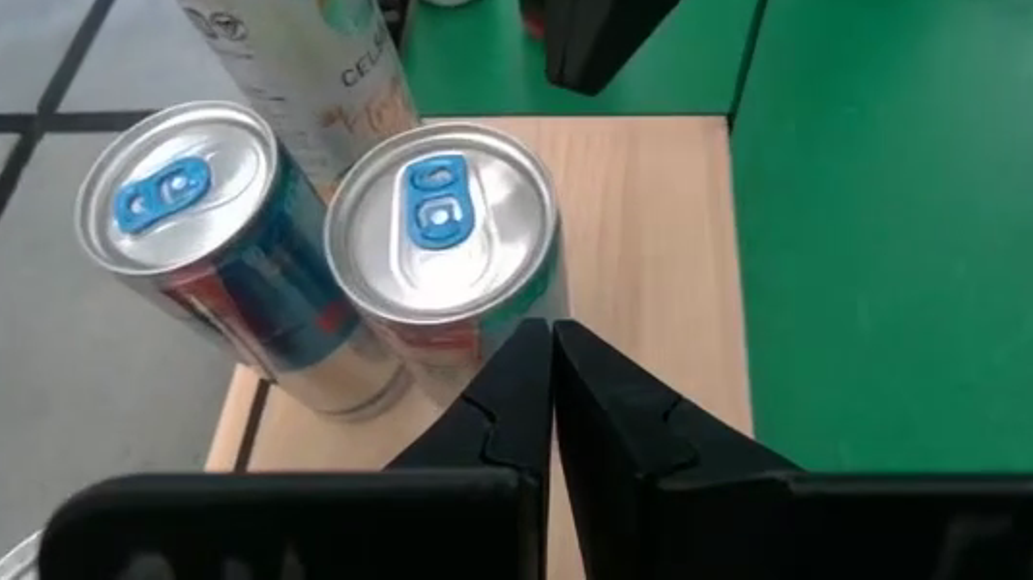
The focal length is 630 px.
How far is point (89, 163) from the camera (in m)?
1.445
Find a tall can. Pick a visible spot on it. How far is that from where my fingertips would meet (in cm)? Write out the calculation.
Where the fingertips would meet: pixel (550, 347), depth ≈ 11.0 cm
Tall can: pixel (200, 203), depth ≈ 15.1 cm
Ahead = object depth − fingertip depth = 15.1 − 11.0 = 4.1 cm
Right of the fingertips ≈ -8.1 cm
Down from the fingertips ≈ -2.7 cm
Total distance = √(ahead² + right² + down²) = √(4.1² + (-8.1)² + (-2.7)²) = 9.5 cm
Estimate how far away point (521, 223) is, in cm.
13.3
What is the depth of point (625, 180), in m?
0.297
